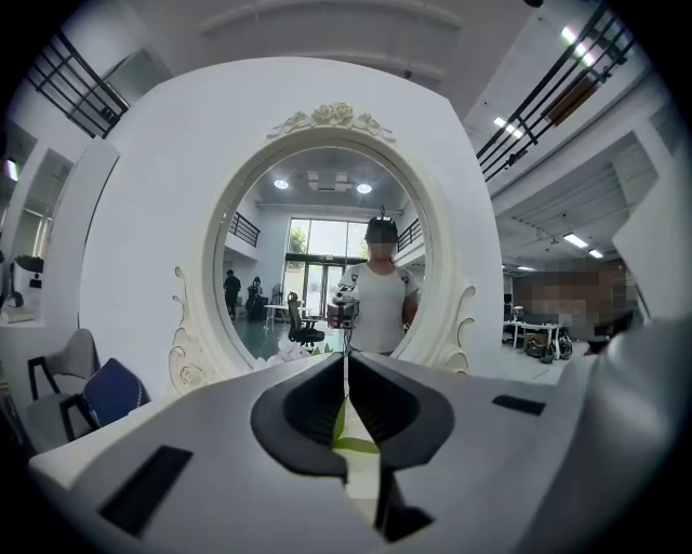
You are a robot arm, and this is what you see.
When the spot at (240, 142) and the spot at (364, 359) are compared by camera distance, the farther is the spot at (240, 142).
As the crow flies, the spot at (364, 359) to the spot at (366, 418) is 4.0 cm.
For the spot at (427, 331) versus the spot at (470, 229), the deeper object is the spot at (470, 229).
